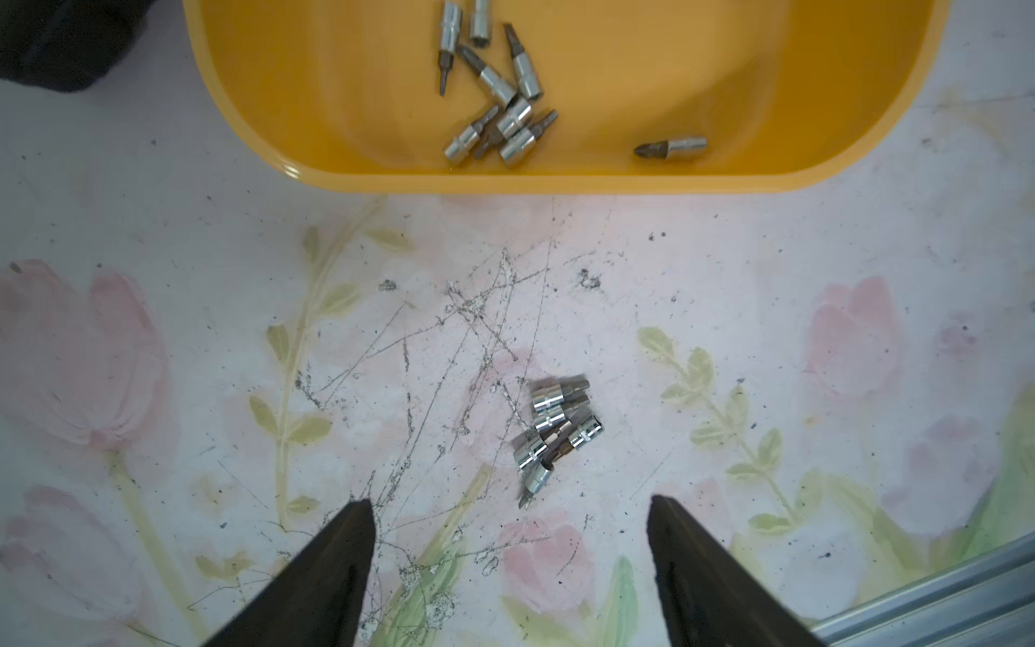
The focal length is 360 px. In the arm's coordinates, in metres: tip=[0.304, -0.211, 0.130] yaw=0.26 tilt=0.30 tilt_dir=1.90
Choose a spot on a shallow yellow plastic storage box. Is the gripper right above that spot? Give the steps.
Shallow yellow plastic storage box: at (795, 79)
Where the gripper would land: (515, 373)
Error right in the image ≈ 0.127 m
Error up in the image ≈ 0.137 m
Image right, in the arm's axes = (cos(yaw), sin(yaw)) = (cos(0.26), sin(0.26)) = (0.966, 0.257)
Image up, in the arm's axes = (-sin(yaw), cos(yaw)) = (-0.257, 0.966)
Move = error right * image right + error up * image up = 0.127 * (0.966, 0.257) + 0.137 * (-0.257, 0.966) = (0.087, 0.165) m
New position = tip + move = (0.304, -0.211) + (0.087, 0.165) = (0.391, -0.046) m
Distance to move = sqrt(0.087^2 + 0.165^2) = 0.187 m
Lined up (within 0.02 m)? 0.187 >= 0.02, so no
